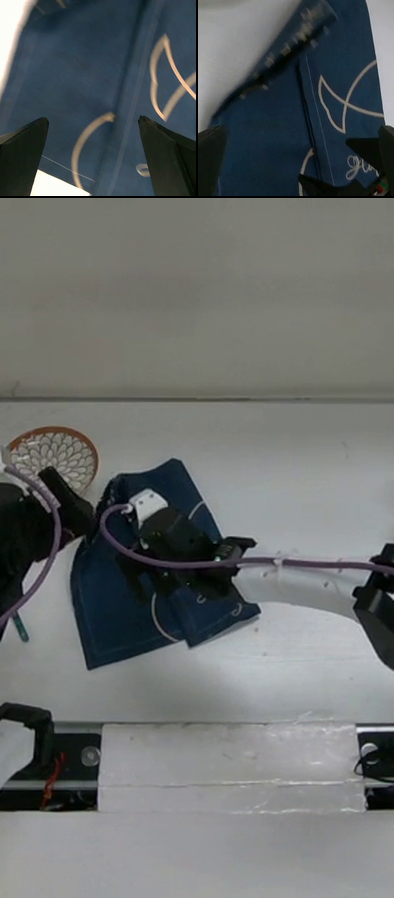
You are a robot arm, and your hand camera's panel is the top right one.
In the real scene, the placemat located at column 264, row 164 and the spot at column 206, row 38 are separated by 19 cm, point to point.
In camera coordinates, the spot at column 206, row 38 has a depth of 35 cm.
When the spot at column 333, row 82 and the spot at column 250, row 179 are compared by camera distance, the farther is the spot at column 333, row 82.
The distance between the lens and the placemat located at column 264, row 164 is 36 cm.
